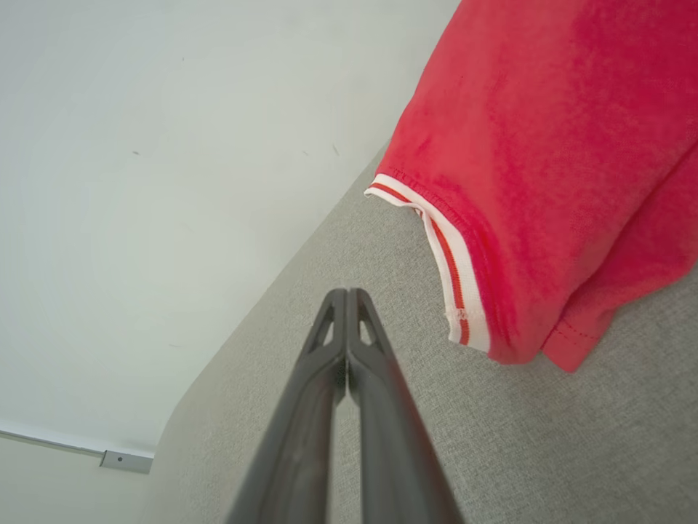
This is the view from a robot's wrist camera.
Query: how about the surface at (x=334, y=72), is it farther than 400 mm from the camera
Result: Yes.
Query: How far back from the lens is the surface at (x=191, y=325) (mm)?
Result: The depth is 770 mm.
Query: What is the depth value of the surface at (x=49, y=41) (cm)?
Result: Maybe 43.7 cm.
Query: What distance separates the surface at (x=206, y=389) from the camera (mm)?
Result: Looks like 509 mm.
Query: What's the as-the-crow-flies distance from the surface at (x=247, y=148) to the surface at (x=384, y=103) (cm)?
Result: Best guess: 21.9 cm.
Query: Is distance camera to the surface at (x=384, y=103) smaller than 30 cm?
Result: No.
